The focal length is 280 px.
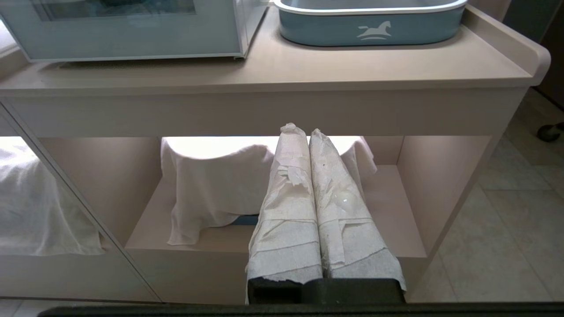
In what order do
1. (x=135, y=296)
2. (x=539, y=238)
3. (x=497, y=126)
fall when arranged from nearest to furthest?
(x=497, y=126) < (x=135, y=296) < (x=539, y=238)

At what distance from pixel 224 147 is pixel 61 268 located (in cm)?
70.0

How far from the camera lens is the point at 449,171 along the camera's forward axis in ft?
2.009

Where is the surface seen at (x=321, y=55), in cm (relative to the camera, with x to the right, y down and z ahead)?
(6.4, -17.4, 48.3)

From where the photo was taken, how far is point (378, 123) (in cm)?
46.6

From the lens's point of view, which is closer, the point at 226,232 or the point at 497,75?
the point at 497,75

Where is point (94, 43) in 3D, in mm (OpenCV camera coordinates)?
(-308, -188, 464)

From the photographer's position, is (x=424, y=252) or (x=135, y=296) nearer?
(x=424, y=252)

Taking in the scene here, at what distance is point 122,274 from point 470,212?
140.9cm

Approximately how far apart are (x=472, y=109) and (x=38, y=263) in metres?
1.202

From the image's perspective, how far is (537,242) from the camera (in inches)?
46.24

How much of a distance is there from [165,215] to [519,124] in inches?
78.07

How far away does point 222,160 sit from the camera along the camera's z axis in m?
0.692

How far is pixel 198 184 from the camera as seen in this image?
2.394 ft

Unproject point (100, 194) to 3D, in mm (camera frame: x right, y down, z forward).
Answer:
(-457, 89, 710)

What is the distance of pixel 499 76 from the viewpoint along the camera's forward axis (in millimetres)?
397

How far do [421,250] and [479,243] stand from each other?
63.9cm

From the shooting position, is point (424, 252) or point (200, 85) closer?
point (200, 85)

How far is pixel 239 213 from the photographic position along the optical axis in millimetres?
787

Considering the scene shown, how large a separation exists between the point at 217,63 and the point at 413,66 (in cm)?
31.5

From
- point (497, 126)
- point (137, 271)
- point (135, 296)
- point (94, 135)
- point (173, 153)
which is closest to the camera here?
point (497, 126)

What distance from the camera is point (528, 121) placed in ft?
5.594

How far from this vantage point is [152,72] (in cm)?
46.7
